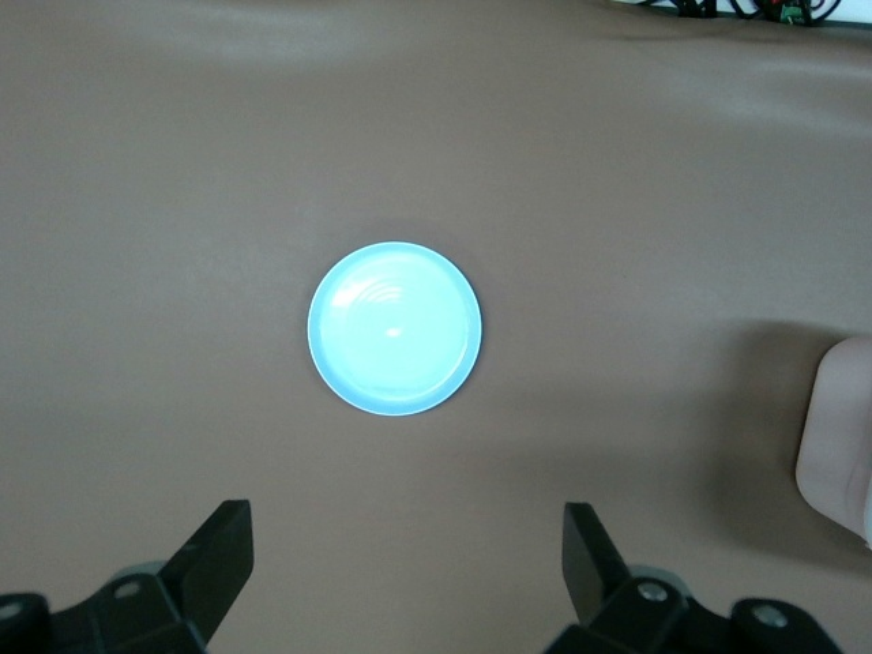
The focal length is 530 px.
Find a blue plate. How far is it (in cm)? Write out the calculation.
Pixel: (395, 316)
Edges: (308, 329), (481, 329)
Span in pixels = 481 - 308 = 173 px
True span ≈ 18.6 cm
Depth = focal length * true span / span in pixels = 530 * 18.6 / 173 = 57.0 cm
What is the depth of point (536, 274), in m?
0.58
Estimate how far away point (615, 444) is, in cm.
58.1
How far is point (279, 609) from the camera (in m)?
0.58
